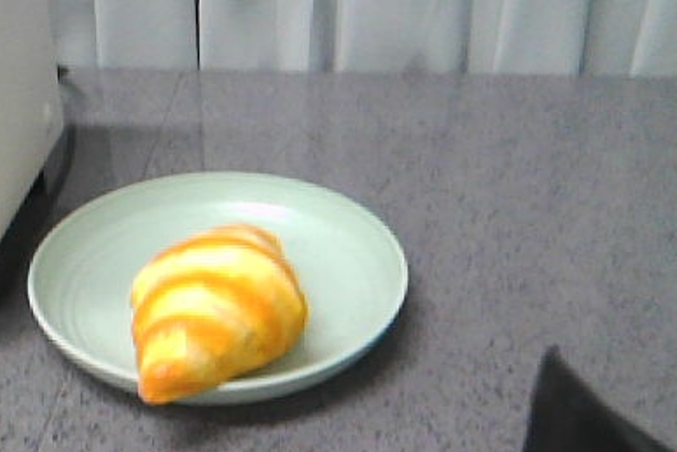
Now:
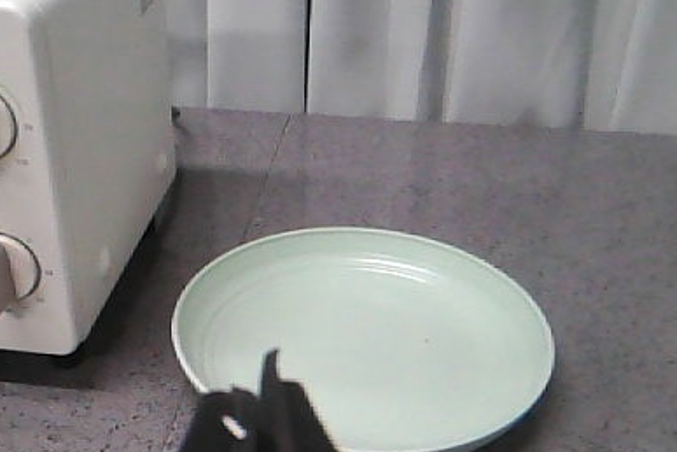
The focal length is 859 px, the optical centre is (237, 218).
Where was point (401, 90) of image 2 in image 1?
[292, 41]
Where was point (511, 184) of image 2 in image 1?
[401, 128]
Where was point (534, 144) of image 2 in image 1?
[422, 89]
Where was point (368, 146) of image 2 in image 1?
[261, 97]
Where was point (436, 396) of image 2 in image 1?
[330, 327]
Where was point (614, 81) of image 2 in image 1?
[495, 25]
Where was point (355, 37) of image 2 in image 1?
out of view
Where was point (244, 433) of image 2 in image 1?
on the gripper
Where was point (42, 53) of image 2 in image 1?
out of view
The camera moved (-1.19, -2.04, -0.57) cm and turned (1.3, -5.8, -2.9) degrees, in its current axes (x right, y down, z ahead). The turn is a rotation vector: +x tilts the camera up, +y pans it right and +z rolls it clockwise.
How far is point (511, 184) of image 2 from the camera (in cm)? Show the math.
Same point in image 1: (401, 128)
Lens distortion: small
Without the rotation = (401, 128) rotated by (-1.3, 5.8, 2.9) degrees = (497, 156)
Shift in y = 156 - 184 = -28 px
Pixels from centre = 156 - 218 = -62 px
Depth = (focal length * move down - pixels from centre * move ahead) / shift = (859 * (-2.04) - (-62) * (-0.57)) / (-28) = (-1752.36 - 35.34) / (-28) = -1787.7 / (-28) = 63.8 cm
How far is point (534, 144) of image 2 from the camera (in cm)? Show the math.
Same point in image 1: (422, 89)
Lens distortion: small
Without the rotation = (422, 89) rotated by (-1.3, 5.8, 2.9) degrees = (521, 118)
Shift in y = 118 - 144 = -26 px
Pixels from centre = 118 - 218 = -100 px
Depth = (focal length * move down - pixels from centre * move ahead) / shift = (859 * (-2.04) - (-100) * (-0.57)) / (-26) = (-1752.36 - 57) / (-26) = -1809.36 / (-26) = 69.6 cm
